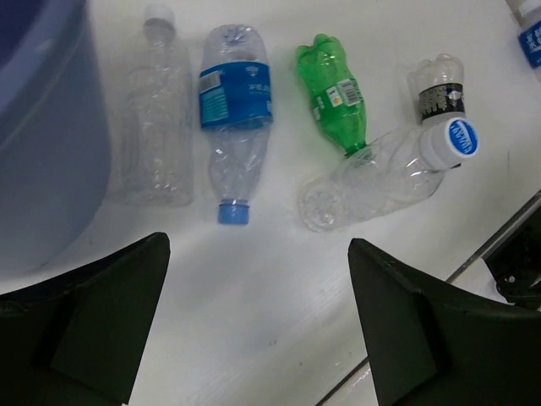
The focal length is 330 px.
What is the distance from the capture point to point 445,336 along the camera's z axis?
0.222ft

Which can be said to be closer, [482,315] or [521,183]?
[482,315]

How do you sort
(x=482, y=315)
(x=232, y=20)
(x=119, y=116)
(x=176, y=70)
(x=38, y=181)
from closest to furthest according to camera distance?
(x=482, y=315) → (x=38, y=181) → (x=119, y=116) → (x=176, y=70) → (x=232, y=20)

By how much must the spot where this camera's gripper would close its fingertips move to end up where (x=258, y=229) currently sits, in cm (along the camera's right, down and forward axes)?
(-0.8, 0.9, 22.2)

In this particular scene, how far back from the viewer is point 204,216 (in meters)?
0.354

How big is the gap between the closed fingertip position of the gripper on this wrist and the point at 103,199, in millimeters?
220

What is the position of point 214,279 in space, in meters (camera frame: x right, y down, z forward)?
(-0.058, 0.076, 0.345)

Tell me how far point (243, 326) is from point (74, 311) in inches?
11.21

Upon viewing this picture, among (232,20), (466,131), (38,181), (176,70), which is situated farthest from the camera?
(232,20)

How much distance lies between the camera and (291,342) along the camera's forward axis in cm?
35.9

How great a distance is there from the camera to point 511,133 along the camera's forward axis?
0.550 meters

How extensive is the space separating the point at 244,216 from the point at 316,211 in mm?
98

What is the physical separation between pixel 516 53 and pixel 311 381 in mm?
662

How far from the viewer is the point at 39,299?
0.073 metres

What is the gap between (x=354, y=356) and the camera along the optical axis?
0.380 meters

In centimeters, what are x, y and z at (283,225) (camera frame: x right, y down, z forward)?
(1.5, 2.2, 38.2)

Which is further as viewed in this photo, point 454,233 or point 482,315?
point 454,233

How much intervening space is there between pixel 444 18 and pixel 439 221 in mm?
352

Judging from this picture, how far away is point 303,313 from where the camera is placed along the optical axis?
1.213 feet

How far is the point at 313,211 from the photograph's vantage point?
39.4 centimetres

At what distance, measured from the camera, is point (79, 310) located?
8.1 cm

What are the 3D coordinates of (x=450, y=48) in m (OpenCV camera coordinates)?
(0.297, -0.259, 0.541)

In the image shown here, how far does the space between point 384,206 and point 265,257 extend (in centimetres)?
14.5

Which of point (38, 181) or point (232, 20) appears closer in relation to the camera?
point (38, 181)

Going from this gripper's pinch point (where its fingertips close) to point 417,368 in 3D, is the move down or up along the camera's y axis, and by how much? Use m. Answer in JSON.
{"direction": "down", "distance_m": 0.023}

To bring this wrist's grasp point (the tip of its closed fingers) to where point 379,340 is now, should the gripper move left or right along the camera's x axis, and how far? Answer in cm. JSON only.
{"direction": "right", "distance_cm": 4.2}

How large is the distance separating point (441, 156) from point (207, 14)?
0.332m
